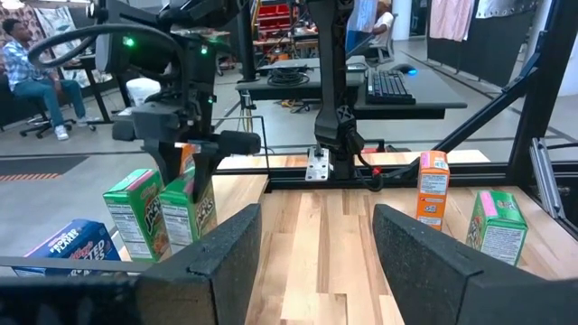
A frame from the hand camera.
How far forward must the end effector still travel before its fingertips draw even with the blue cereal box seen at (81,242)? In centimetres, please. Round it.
16 centimetres.
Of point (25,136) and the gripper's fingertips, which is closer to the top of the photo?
Point (25,136).
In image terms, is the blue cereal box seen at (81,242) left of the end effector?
Yes.
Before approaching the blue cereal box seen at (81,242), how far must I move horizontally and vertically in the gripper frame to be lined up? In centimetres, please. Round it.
23 centimetres to the left, 12 centimetres down.
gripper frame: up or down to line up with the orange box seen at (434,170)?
Down.
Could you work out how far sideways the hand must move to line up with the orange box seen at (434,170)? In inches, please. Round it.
8 inches to the right.
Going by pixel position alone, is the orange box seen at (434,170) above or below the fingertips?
Above.
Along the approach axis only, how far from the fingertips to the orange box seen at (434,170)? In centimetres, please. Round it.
33 centimetres.
